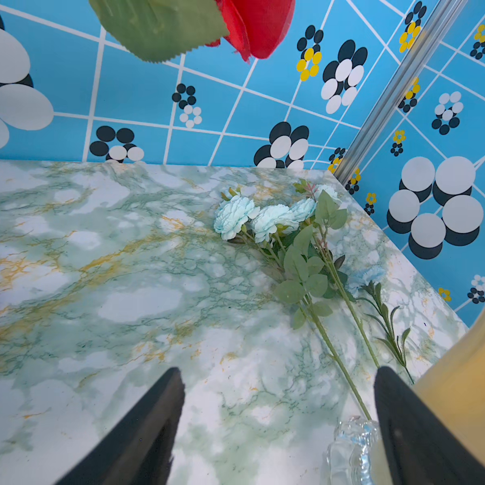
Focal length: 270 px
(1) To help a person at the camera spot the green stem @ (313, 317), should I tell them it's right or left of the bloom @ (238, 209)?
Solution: right
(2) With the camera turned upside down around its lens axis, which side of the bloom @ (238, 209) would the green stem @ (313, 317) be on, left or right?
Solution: left
